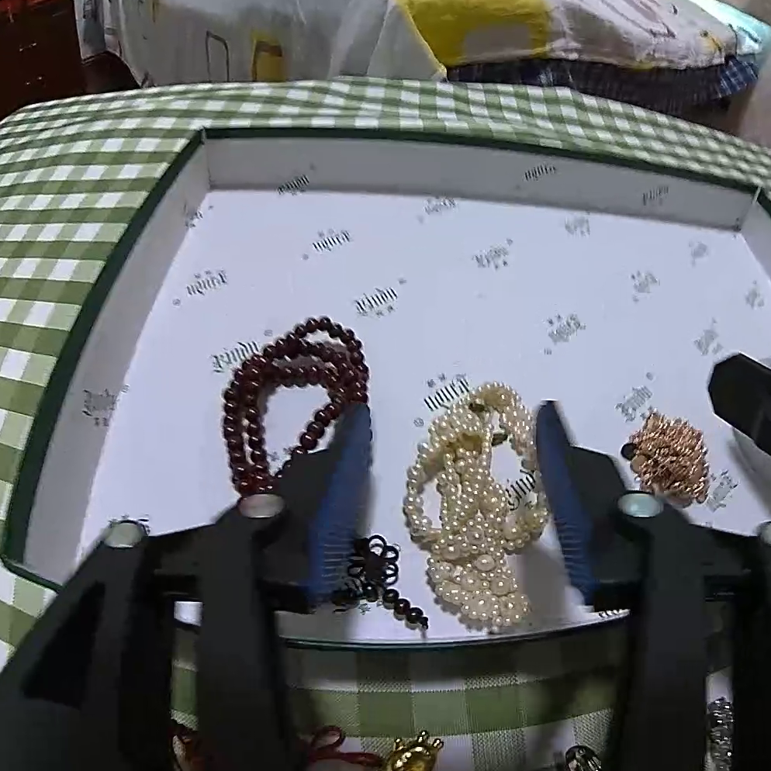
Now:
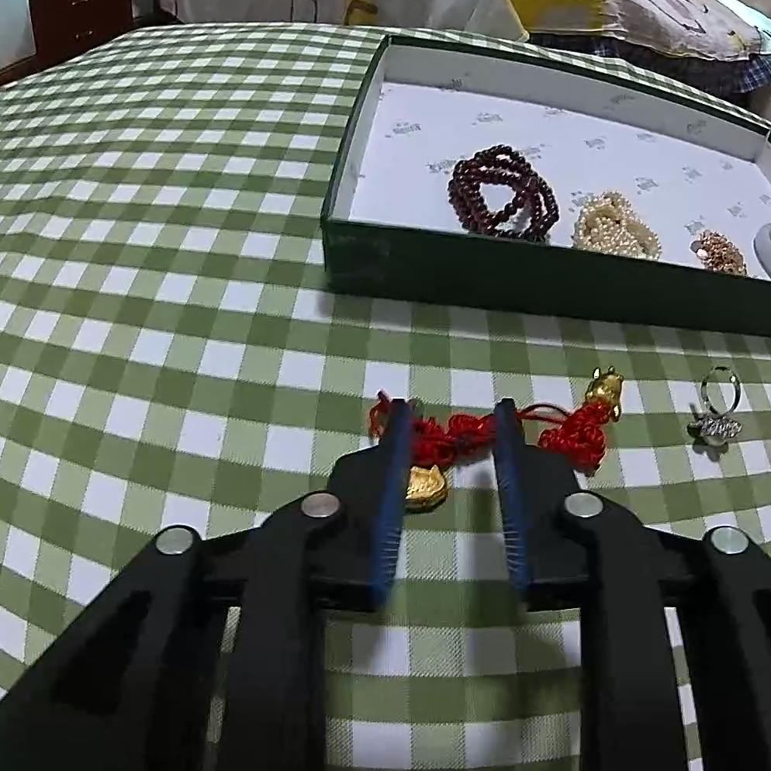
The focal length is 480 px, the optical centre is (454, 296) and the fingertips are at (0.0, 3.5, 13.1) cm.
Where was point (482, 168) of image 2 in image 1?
[280, 362]
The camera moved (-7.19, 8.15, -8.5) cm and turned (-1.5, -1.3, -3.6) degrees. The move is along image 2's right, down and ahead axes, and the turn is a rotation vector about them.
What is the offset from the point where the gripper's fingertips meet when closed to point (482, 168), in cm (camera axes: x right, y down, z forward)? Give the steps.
Match in image 1: (280, 362)
Lens distortion: small
With the camera's turn undone = (280, 362) rotated by (1.5, 1.3, 3.6) degrees = (289, 338)
Parallax in x = 289 - 482 = -193 px
Pixels from centre = 289 - 454 = -165 px
Depth = (focal length * move right - pixels from centre * move ahead) / parallax = (480 * (-7.19) - (-165) * (-8.5)) / (-193) = (-3451.2 - 1402.5) / (-193) = -4853.7 / (-193) = 25.1 cm
Right of the camera ≈ 1.5 cm
Down from the camera ≈ -6.9 cm
From the fingertips = (right, down, depth) - fingertips = (1.5, -6.9, 25.1) - (0.0, 3.5, 13.1) = (1.5, -10.4, 12.0) cm
Would the fingertips close on that exact spot? no
